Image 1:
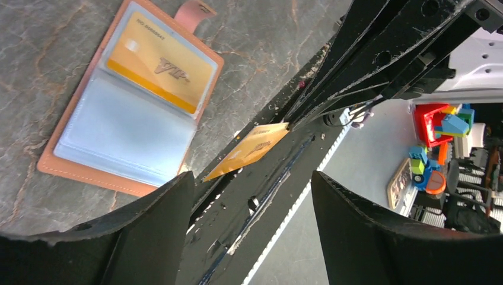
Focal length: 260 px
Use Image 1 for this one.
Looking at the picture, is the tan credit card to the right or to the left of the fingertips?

left

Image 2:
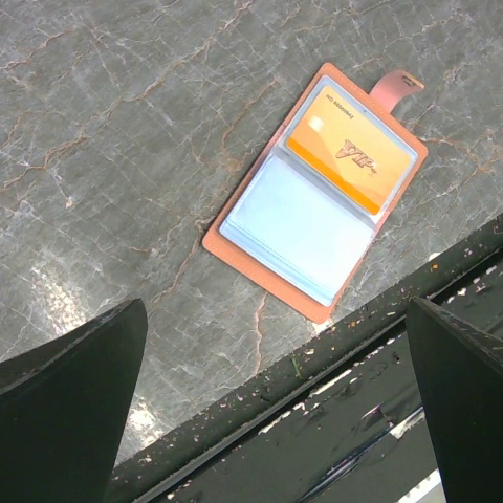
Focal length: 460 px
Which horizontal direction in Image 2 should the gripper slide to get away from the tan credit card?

left

